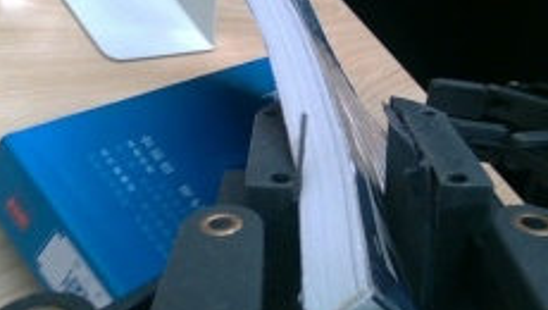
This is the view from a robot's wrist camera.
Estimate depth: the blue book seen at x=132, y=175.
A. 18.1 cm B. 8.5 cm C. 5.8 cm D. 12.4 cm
A
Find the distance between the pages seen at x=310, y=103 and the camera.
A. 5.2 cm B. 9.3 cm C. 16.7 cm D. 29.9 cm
B
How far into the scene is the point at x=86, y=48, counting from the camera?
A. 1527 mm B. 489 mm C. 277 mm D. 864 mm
C
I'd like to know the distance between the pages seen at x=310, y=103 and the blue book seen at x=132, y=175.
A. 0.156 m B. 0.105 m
B
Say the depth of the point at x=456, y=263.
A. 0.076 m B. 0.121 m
A
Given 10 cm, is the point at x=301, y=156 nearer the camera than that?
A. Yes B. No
A
